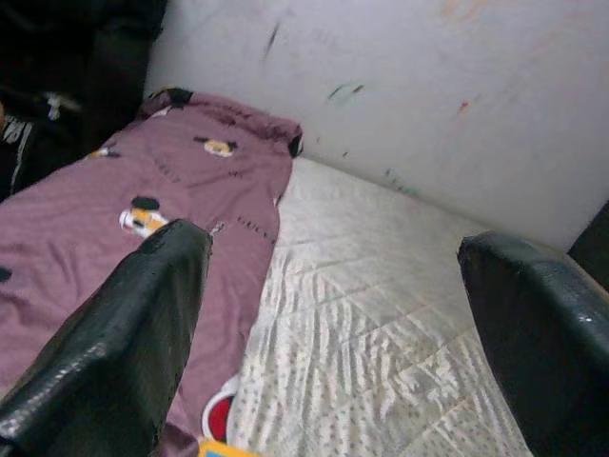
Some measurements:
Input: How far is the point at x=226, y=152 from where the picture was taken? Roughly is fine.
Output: ~1106 millimetres
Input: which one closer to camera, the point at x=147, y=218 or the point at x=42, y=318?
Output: The point at x=42, y=318
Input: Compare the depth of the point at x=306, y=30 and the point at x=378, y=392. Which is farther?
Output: The point at x=306, y=30
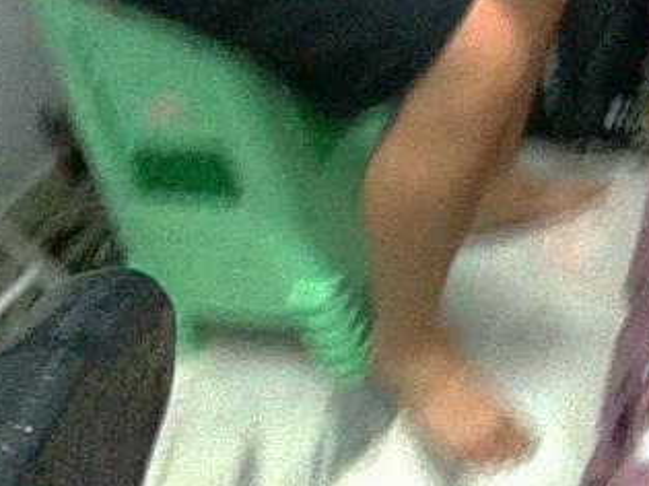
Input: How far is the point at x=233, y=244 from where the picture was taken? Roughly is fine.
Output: ~965 millimetres
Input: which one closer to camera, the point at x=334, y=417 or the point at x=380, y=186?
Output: The point at x=380, y=186
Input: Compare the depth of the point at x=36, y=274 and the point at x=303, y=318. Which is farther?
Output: The point at x=36, y=274
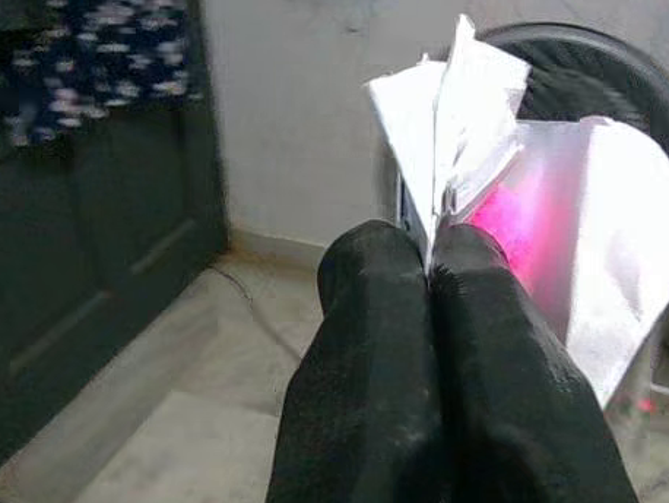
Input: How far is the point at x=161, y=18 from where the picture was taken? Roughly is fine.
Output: ~1028 millimetres
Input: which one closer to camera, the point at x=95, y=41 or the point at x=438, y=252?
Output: The point at x=438, y=252
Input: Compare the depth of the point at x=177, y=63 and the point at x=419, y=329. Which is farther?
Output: The point at x=177, y=63
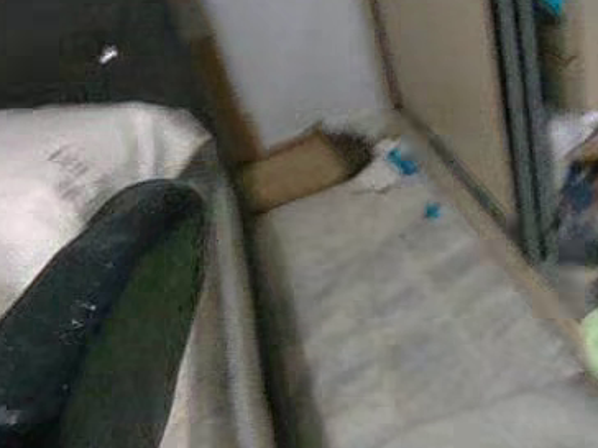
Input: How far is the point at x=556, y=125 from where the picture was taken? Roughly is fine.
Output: ~1040 millimetres
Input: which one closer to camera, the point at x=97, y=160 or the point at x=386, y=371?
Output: The point at x=97, y=160
